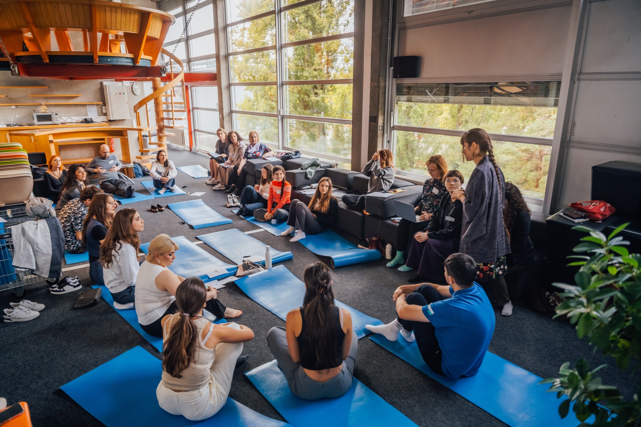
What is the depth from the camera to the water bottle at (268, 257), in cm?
480.9
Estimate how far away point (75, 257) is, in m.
5.328
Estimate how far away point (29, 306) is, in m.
4.008
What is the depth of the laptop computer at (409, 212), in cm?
479.7
